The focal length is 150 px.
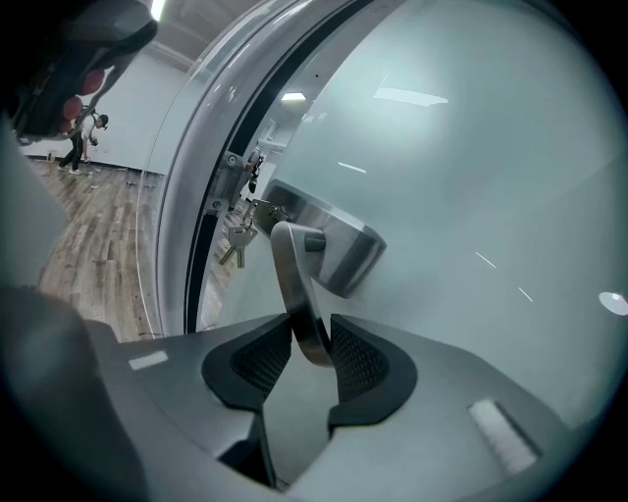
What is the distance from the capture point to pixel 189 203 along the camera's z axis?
134 mm

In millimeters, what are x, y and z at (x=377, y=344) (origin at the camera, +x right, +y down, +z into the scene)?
(31, 49, 63)

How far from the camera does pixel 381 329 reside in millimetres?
77

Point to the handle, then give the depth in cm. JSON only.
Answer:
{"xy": [299, 294], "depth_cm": 9.9}

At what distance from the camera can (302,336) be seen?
10.0cm

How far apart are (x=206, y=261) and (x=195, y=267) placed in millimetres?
19

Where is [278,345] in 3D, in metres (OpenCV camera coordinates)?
(-0.024, 0.065, 0.085)

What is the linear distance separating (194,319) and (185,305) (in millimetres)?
60

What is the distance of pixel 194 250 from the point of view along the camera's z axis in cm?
17.6

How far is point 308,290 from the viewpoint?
99 mm

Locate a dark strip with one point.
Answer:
[211,225]

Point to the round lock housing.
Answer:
(340,240)

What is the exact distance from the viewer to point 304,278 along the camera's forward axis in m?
0.100

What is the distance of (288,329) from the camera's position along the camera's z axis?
0.098m

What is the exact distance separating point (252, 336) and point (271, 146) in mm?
4388

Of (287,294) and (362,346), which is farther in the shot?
(287,294)

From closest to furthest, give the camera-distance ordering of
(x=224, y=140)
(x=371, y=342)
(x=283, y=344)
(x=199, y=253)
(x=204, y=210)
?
(x=371, y=342) < (x=283, y=344) < (x=224, y=140) < (x=204, y=210) < (x=199, y=253)

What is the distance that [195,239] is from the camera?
166 millimetres

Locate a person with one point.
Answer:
[79,142]

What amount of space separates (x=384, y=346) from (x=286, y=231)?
0.297 feet

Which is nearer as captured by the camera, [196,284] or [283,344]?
[283,344]
